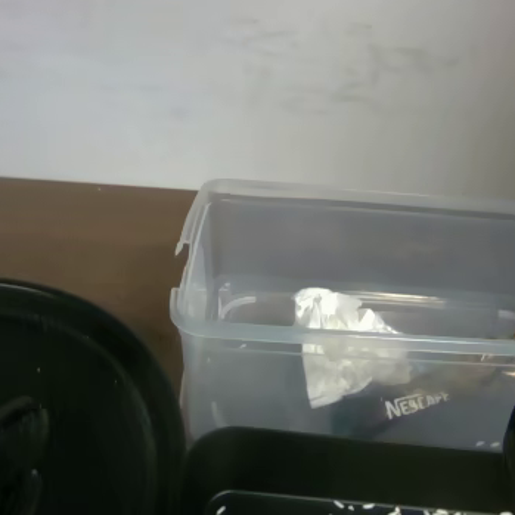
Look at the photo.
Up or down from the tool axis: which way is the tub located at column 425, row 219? down
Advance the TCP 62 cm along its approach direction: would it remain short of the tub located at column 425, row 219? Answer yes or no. no
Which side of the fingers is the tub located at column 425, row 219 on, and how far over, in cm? 12.4 cm to the right
